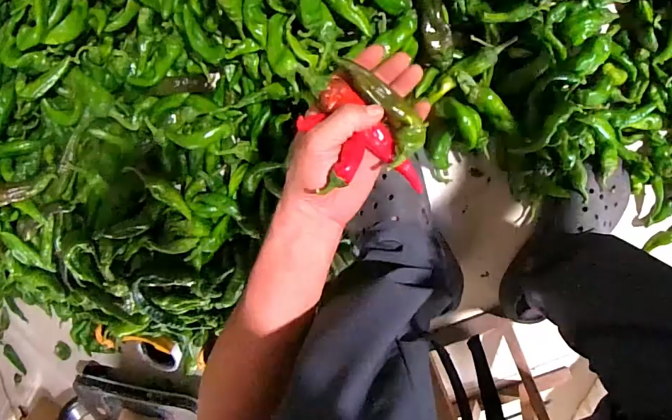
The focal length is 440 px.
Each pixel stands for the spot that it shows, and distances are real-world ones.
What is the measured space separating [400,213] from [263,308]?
20.9cm

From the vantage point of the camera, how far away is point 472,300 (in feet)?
2.000

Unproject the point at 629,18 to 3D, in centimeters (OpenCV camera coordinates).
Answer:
(31.8, -22.7, 37.6)

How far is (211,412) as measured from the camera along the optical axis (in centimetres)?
30.5

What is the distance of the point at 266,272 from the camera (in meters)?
0.356

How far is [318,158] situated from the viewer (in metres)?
0.344

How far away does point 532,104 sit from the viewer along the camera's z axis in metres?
0.409

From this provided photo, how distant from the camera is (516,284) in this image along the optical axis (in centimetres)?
52.6

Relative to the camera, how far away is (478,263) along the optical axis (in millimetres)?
579

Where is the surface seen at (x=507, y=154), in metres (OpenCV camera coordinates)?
(0.191, -0.064, 0.458)

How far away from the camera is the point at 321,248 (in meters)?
0.372

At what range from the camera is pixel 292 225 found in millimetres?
360

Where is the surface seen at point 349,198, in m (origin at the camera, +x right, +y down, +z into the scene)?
(0.012, -0.010, 0.380)
